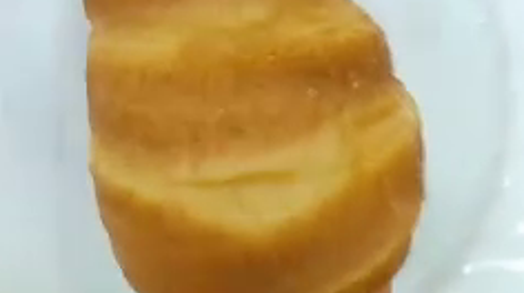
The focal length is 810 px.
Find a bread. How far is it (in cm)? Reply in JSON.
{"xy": [256, 127], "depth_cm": 14.4}
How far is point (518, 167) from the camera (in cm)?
19.6
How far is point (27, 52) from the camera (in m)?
0.17
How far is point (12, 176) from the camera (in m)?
0.18
